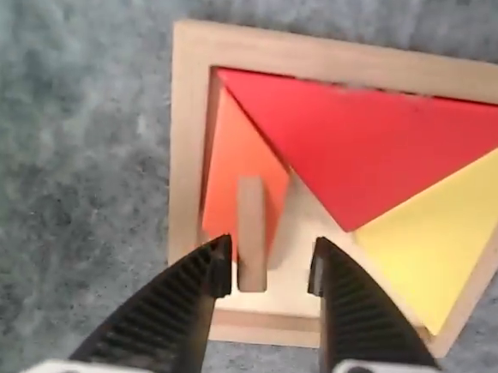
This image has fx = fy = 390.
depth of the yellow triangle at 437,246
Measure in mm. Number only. 137
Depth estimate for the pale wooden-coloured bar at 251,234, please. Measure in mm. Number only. 124
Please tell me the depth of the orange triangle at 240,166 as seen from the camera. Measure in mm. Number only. 121
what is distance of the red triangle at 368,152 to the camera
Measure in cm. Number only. 11.7
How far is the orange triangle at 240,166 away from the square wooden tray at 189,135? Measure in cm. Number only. 1.8
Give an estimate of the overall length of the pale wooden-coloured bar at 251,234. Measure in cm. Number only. 3.8
